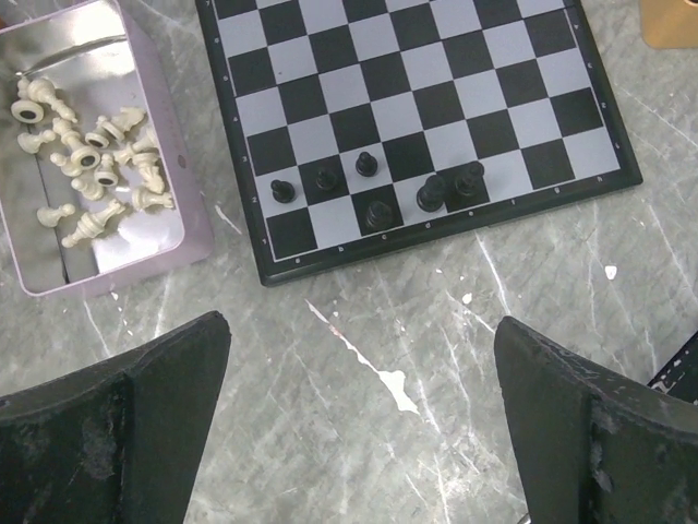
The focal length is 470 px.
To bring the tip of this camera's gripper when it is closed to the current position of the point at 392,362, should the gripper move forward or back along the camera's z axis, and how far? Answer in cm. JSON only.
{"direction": "forward", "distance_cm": 19.0}

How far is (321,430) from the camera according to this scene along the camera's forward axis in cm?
33.9

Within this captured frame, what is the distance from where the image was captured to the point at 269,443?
13.45 inches

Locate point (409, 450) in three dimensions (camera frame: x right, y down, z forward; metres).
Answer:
(0.043, 0.134, 0.331)

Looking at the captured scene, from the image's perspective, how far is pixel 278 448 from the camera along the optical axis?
1.118 feet

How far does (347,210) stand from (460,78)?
0.420 ft

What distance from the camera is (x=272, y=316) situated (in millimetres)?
352

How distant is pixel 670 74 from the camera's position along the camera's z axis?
1.121ft

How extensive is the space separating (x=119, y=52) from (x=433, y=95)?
0.251 metres

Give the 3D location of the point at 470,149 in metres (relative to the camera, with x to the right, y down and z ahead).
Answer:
(0.088, -0.081, 0.334)

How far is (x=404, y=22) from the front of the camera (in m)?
0.350

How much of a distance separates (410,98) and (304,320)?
0.180 m

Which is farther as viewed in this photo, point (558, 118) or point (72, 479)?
point (558, 118)

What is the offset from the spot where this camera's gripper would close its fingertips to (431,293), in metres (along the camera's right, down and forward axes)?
(0.057, 0.004, 0.193)

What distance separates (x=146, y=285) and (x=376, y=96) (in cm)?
22.2

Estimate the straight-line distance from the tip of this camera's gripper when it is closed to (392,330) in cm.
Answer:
19.7

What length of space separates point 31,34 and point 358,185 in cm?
26.1

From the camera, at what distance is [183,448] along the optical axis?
0.117 m

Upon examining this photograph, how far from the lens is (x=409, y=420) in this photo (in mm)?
333

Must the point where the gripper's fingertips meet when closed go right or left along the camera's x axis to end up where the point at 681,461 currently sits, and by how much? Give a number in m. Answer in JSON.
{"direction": "right", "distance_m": 0.037}

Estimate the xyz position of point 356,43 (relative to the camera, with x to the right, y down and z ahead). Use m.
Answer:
(0.006, -0.163, 0.352)

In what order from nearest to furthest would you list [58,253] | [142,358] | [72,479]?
[72,479] → [142,358] → [58,253]

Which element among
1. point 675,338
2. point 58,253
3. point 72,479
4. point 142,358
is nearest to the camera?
point 72,479

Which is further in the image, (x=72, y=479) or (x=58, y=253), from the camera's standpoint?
(x=58, y=253)

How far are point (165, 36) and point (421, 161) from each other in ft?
0.761

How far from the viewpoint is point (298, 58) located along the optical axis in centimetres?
35.5

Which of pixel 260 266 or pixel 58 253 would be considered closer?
pixel 260 266
